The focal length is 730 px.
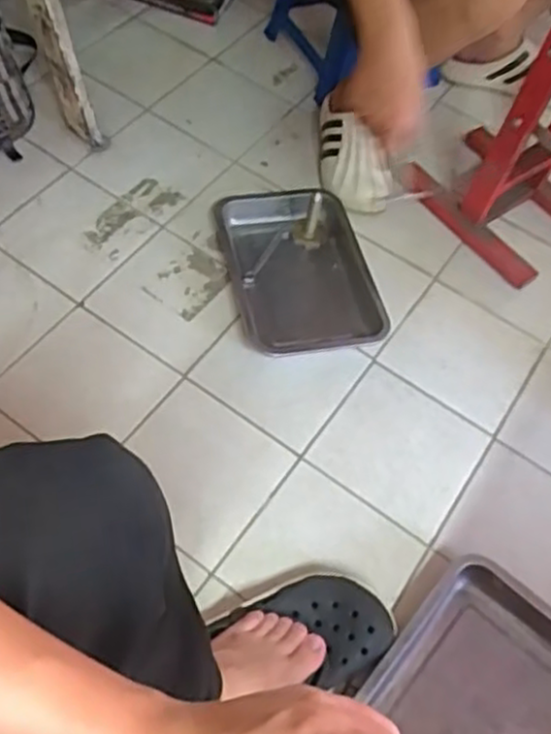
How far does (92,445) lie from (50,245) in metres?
0.73

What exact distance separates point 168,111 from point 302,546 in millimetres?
764

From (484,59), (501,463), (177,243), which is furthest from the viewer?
(484,59)

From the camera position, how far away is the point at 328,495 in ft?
3.12

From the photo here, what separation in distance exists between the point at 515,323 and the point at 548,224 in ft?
0.68

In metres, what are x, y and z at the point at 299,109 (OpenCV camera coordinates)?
(0.041, -0.463, 1.303)

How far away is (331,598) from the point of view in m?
0.85

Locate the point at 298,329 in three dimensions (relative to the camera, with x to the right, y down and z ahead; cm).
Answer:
(3.1, -5.5, 106.2)

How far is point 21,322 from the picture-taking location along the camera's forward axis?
1023 millimetres

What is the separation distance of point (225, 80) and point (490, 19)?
1.862ft

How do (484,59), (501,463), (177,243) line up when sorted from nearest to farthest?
(501,463), (177,243), (484,59)

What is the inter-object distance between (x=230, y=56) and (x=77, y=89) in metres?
0.34

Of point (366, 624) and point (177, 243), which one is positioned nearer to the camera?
point (366, 624)

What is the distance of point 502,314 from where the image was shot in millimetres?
1131

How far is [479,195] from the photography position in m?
1.13

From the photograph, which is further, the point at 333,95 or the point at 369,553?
the point at 333,95

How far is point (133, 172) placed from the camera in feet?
3.84

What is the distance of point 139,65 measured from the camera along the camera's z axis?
50.57 inches

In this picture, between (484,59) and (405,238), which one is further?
(484,59)

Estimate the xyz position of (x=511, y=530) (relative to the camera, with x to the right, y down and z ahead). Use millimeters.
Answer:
(298, 208, 951)

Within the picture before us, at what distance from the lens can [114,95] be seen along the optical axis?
1.24 m

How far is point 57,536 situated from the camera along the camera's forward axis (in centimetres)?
37.6

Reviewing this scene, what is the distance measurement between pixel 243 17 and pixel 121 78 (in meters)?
0.28
